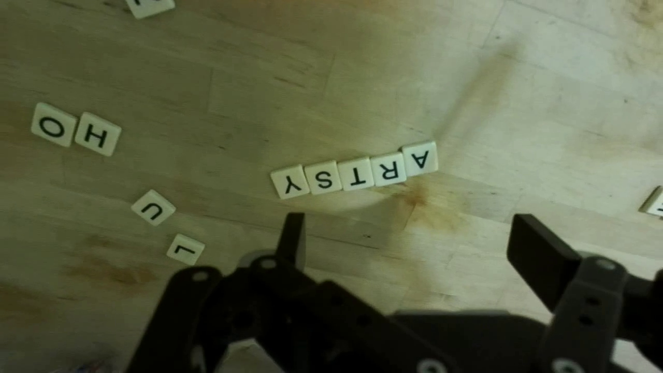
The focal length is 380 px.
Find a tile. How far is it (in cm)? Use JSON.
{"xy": [153, 207], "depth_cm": 22.5}
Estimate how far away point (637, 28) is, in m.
0.185
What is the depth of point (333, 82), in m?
0.192
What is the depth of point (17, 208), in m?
0.223
